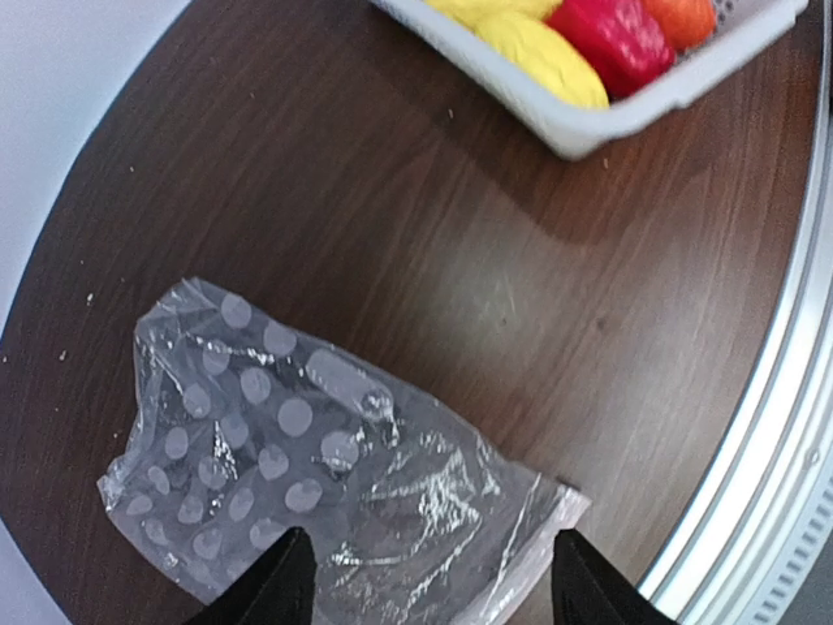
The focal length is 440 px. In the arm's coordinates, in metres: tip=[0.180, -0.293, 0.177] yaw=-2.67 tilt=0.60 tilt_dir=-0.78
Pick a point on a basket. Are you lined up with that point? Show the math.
Basket: pixel (750, 25)
Going straight down, the gripper lands at: (490, 453)
Gap right in the image ≈ 0.176 m
Gap up in the image ≈ 0.241 m
Image right, in the arm's axes = (cos(yaw), sin(yaw)) = (cos(-2.67), sin(-2.67)) = (-0.891, -0.454)
Image up, in the arm's axes = (-sin(yaw), cos(yaw)) = (0.454, -0.891)
Move = gap right · image right + gap up · image up = 0.176 · (-0.891, -0.454) + 0.241 · (0.454, -0.891) = (-0.047, -0.295) m
Goal = tip + move = (0.180, -0.293) + (-0.047, -0.295) = (0.133, -0.588) m
Distance to move = √((-0.047)² + (-0.295)²) = 0.299 m
Lined up (within 0.02 m)? 0.299 ≥ 0.02, so no
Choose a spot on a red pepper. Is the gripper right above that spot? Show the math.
Red pepper: pixel (614, 33)
Going straight down, the gripper lands at: (490, 453)
Gap right in the image ≈ 0.096 m
Gap up in the image ≈ 0.259 m
Image right, in the arm's axes = (cos(yaw), sin(yaw)) = (cos(-2.67), sin(-2.67)) = (-0.891, -0.454)
Image up, in the arm's axes = (-sin(yaw), cos(yaw)) = (0.454, -0.891)
Move = gap right · image right + gap up · image up = 0.096 · (-0.891, -0.454) + 0.259 · (0.454, -0.891) = (0.032, -0.274) m
Goal = tip + move = (0.180, -0.293) + (0.032, -0.274) = (0.212, -0.567) m
Distance to move = √(0.032² + (-0.274)²) = 0.276 m
Lined up (within 0.02 m)? 0.276 ≥ 0.02, so no
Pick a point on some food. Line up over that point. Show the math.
Food: pixel (534, 46)
Going straight down, the gripper lands at: (490, 453)
Gap right in the image ≈ 0.040 m
Gap up in the image ≈ 0.248 m
Image right, in the arm's axes = (cos(yaw), sin(yaw)) = (cos(-2.67), sin(-2.67)) = (-0.891, -0.454)
Image up, in the arm's axes = (-sin(yaw), cos(yaw)) = (0.454, -0.891)
Move = gap right · image right + gap up · image up = 0.040 · (-0.891, -0.454) + 0.248 · (0.454, -0.891) = (0.077, -0.239) m
Goal = tip + move = (0.180, -0.293) + (0.077, -0.239) = (0.257, -0.532) m
Distance to move = √(0.077² + (-0.239)²) = 0.251 m
Lined up before moving (within 0.02 m)? 0.251 ≥ 0.02, so no
